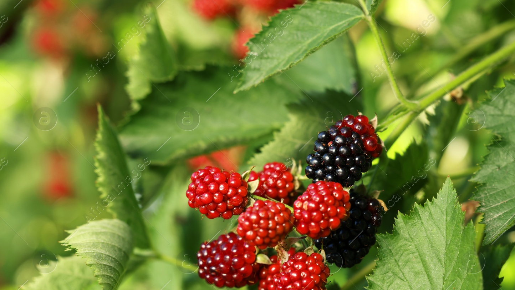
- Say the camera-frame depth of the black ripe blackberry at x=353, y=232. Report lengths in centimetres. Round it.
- I'd estimate 18 centimetres.
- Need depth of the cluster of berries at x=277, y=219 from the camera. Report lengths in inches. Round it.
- Somewhere near 7 inches.
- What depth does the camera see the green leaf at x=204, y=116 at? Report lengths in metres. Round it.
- Roughly 0.26 metres.
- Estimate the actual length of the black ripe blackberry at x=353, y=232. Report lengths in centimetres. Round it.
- Somewhere around 2 centimetres.
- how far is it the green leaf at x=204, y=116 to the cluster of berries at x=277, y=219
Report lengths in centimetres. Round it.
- Best guess: 10 centimetres.
